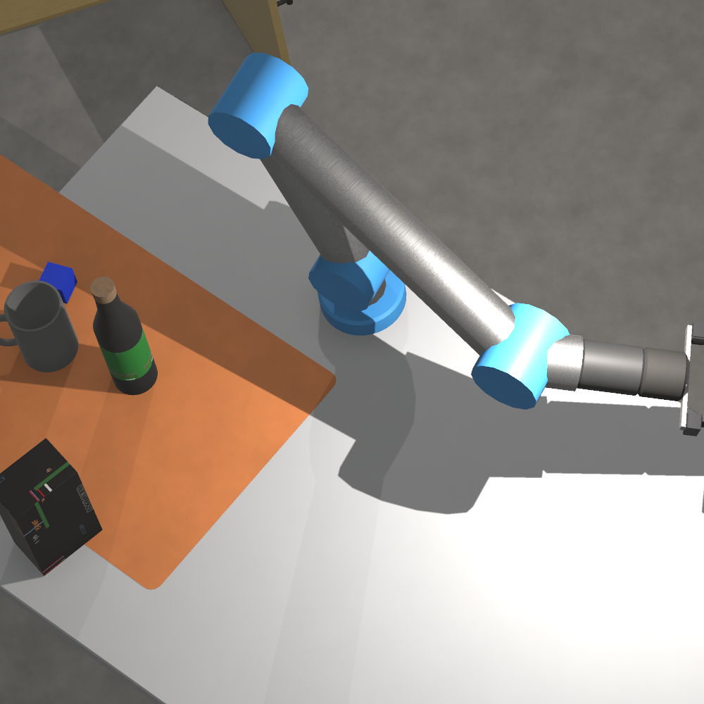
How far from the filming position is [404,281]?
3.364m

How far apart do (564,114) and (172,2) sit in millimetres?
749

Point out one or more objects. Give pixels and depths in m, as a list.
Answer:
- cube (60, 279): 3.723 m
- bottle (122, 340): 3.543 m

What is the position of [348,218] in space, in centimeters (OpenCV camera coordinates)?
(-0.4, -16.1, 335.4)

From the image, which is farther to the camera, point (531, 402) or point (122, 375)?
point (122, 375)

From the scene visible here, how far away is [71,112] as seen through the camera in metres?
4.900

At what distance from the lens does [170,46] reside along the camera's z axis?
494.6 centimetres

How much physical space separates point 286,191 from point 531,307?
34.9 cm

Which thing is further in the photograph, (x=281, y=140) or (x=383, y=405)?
(x=383, y=405)

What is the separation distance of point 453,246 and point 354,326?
1.055 meters

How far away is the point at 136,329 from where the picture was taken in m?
3.550

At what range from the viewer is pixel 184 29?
4.961 meters

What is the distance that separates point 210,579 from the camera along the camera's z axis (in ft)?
11.557

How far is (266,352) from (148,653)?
0.446 m

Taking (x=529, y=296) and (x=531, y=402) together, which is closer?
(x=531, y=402)

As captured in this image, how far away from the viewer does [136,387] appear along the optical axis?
364.9 centimetres

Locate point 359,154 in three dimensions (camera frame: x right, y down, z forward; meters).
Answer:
(0.013, -0.339, 4.790)

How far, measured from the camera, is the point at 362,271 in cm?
356.7
